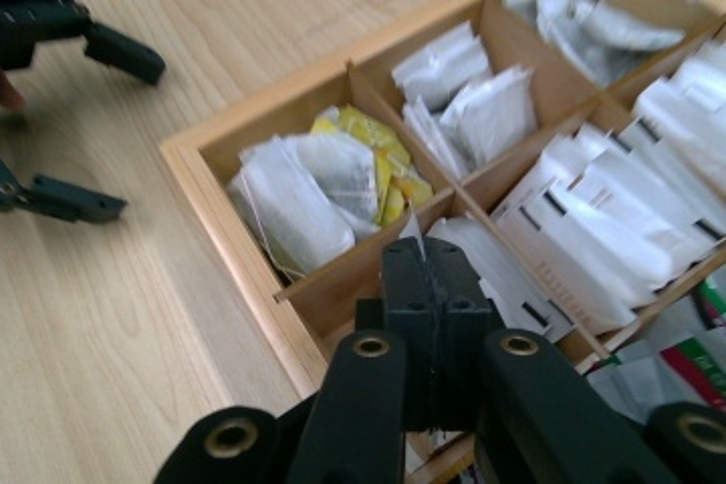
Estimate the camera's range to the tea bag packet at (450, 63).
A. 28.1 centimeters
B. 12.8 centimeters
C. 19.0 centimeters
C.

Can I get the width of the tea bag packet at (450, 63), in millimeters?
23 millimeters

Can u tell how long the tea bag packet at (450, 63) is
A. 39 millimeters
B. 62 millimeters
A.

